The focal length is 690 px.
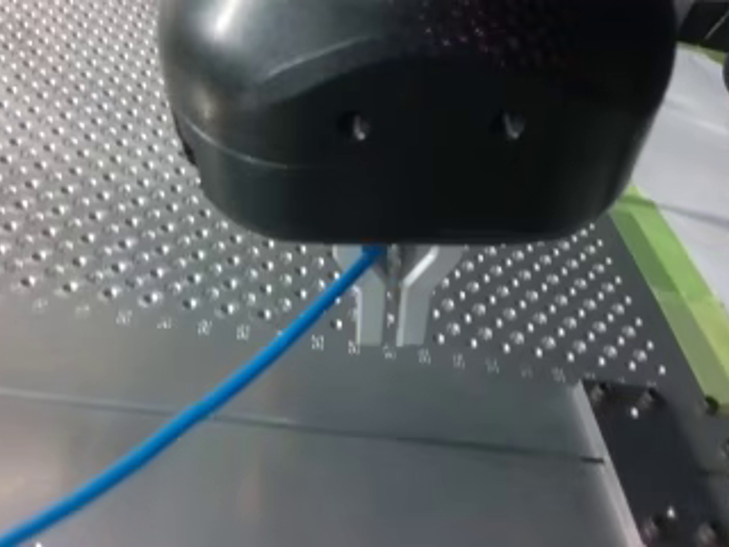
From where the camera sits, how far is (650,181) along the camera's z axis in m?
0.619

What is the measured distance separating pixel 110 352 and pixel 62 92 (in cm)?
24.5

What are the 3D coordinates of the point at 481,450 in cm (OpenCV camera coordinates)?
(5.8, 8.7, 34.1)

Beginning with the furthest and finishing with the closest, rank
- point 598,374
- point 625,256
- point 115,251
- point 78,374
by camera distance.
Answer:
point 625,256 → point 598,374 → point 115,251 → point 78,374

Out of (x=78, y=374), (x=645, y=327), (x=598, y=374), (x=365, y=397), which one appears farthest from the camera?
(x=645, y=327)

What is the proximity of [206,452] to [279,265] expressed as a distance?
0.135 m

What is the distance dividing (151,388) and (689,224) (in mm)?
453

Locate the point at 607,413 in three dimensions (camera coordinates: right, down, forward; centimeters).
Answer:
(13.0, 7.6, 37.6)

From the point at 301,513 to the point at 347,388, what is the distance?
75 mm

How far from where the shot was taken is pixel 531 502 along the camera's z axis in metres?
0.325

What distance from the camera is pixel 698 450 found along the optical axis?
37.8 centimetres

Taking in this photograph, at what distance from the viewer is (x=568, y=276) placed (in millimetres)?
471

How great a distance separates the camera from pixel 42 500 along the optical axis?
0.869ft

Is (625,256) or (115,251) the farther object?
(625,256)

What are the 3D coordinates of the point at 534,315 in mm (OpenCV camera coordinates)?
(105, 26, 431)

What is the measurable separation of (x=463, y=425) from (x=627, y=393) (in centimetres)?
10.7

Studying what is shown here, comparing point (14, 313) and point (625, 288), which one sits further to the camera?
point (625, 288)

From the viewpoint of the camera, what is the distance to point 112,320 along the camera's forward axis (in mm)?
341

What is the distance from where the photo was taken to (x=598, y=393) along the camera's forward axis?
0.382 meters

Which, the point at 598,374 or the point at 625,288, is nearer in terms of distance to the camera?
the point at 598,374

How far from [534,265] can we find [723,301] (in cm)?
14.2

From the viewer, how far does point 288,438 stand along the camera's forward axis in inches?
12.43

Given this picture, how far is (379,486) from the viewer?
1.015 feet
